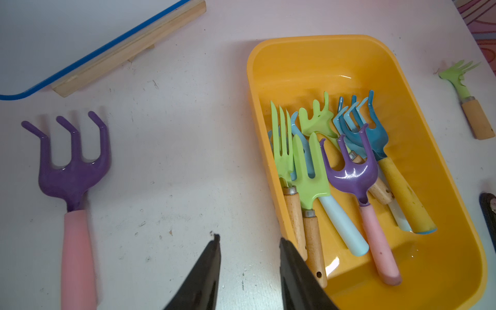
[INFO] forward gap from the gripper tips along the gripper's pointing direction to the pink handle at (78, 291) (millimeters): 33
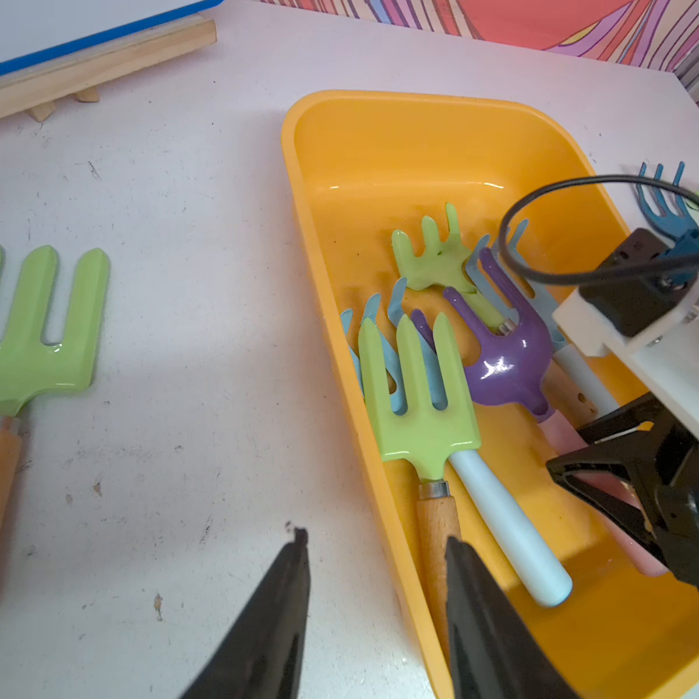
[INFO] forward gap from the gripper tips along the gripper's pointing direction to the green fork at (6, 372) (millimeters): 112
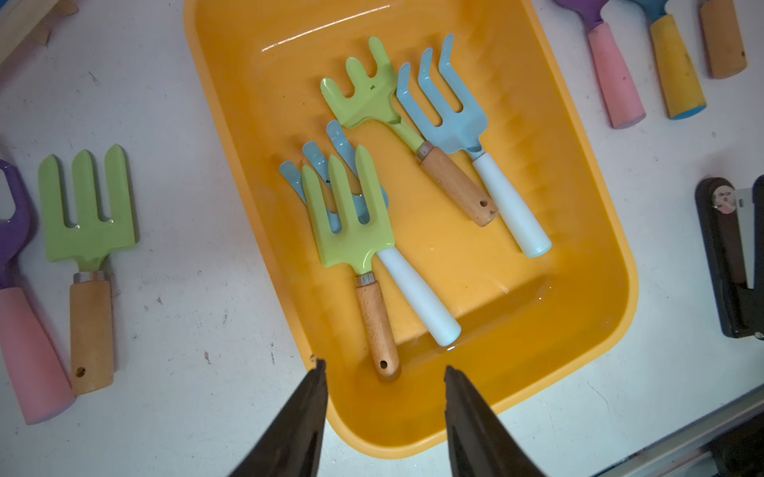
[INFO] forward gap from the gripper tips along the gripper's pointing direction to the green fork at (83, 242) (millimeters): 138
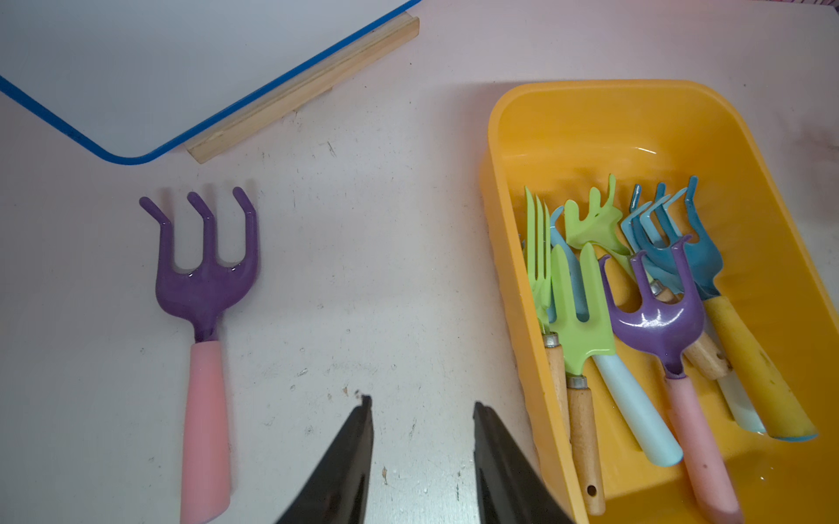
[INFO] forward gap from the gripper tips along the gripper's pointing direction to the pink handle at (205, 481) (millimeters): 41
